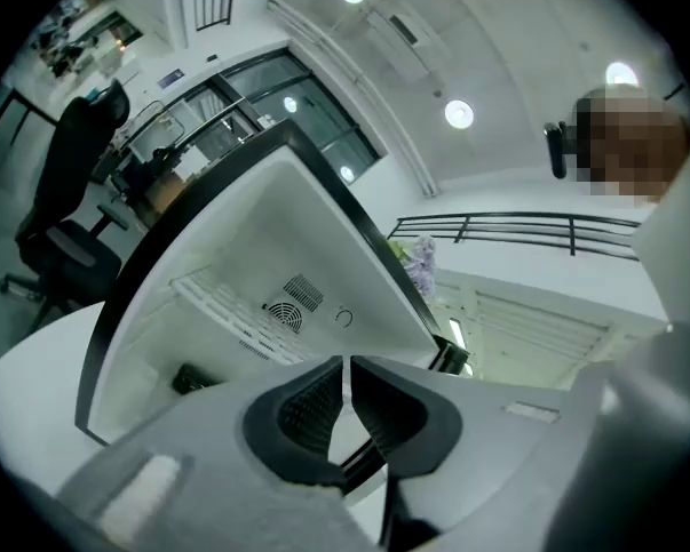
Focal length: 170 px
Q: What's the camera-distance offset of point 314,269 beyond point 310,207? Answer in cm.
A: 18
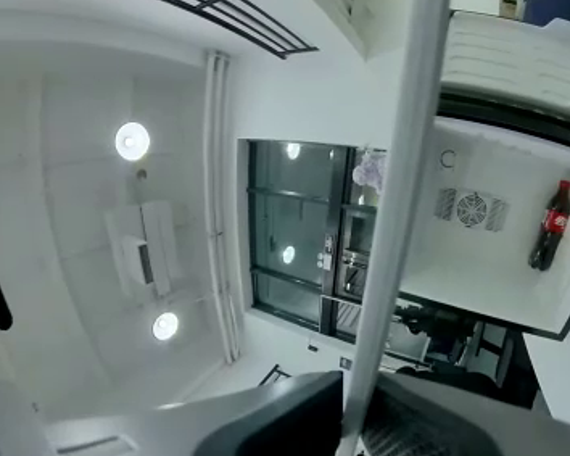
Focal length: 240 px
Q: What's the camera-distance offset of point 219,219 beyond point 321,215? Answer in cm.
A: 71
